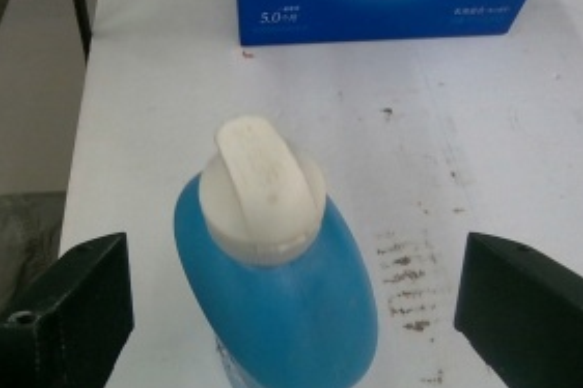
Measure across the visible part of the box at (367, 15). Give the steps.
True size ≈ 24.1 cm
Opposite edges: (239, 15), (515, 15)
Size in the image = 515 − 239 = 276 px
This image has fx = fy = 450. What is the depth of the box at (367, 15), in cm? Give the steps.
Distance = focal length × true size / size in the image = 450 × 24.1 / 276 = 39.3 cm
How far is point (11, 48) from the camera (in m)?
1.426
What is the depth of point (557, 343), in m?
0.074
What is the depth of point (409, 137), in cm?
35.6
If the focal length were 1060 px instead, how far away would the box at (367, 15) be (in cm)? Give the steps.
Distance = focal length × true size / size in the image = 1060 × 24.1 / 276 = 92.6 cm
